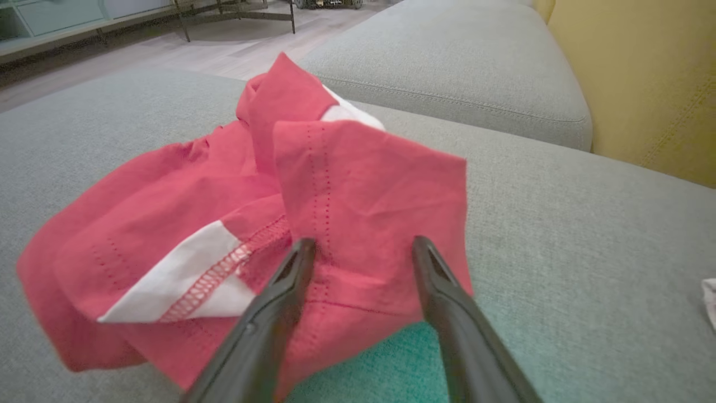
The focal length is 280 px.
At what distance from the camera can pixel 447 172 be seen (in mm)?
112

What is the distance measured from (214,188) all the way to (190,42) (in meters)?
2.309

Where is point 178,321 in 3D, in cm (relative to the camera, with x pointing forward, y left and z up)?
(8.6, 5.7, -3.1)

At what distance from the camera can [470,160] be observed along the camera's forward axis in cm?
23.0

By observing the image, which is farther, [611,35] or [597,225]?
[611,35]

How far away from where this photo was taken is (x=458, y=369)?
0.214ft

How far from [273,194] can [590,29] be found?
2.805ft

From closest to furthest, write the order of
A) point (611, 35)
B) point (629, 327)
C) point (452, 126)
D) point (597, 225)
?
point (629, 327), point (597, 225), point (452, 126), point (611, 35)

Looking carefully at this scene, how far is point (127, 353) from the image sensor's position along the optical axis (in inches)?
3.54

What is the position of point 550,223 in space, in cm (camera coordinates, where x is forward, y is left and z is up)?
(17.6, -12.4, 0.0)

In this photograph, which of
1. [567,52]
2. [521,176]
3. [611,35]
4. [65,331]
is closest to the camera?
[65,331]

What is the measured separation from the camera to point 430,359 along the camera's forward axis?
0.119 meters

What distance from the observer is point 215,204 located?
0.104m

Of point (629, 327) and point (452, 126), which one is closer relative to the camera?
point (629, 327)

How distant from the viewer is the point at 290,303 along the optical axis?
0.274 ft

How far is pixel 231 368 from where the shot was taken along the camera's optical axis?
6.2 cm

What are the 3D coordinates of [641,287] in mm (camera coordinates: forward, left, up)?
(145, -155, -35)

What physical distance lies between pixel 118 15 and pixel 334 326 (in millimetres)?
2512

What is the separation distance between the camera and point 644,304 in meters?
0.138

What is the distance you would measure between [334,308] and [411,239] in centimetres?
3.8

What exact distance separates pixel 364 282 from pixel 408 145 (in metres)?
0.054

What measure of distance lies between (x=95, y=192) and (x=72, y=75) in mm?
2071
